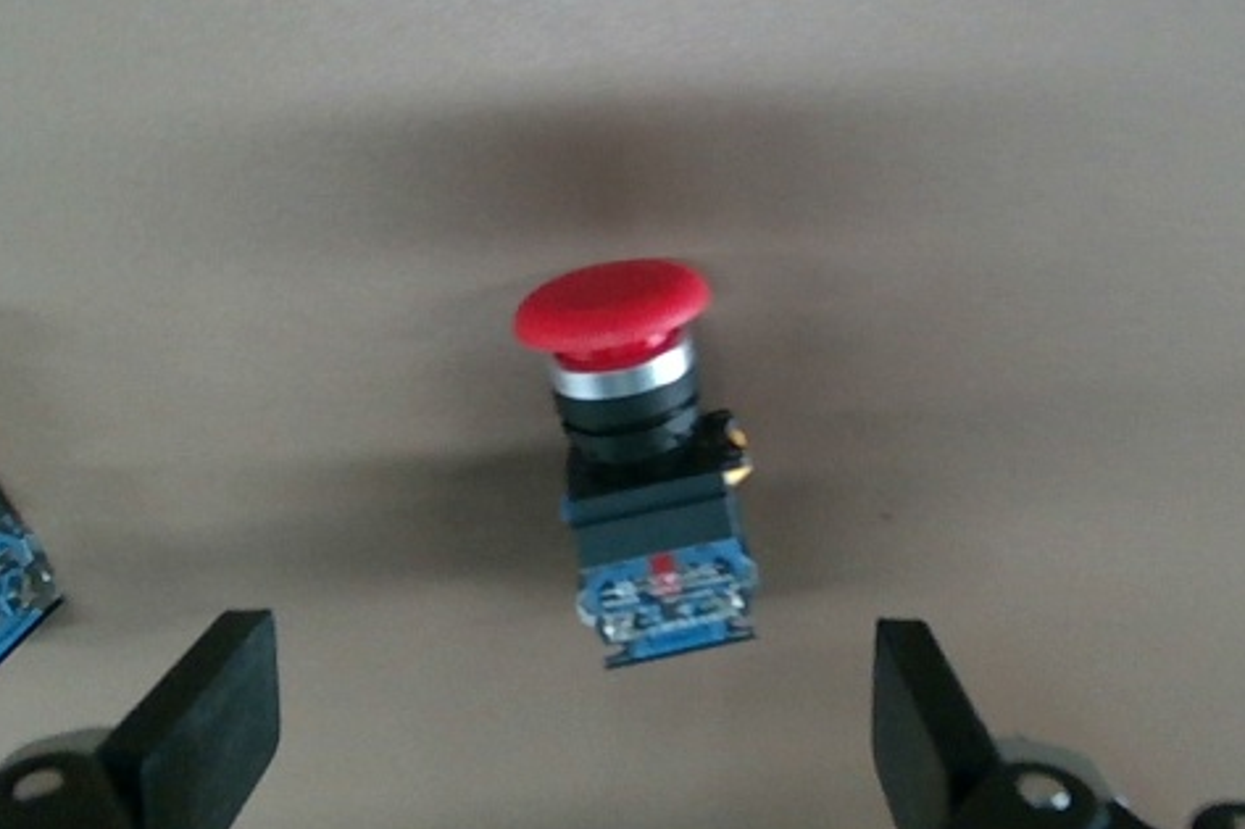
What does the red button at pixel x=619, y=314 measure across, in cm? 3.5
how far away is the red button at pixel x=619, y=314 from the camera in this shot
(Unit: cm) 19.6
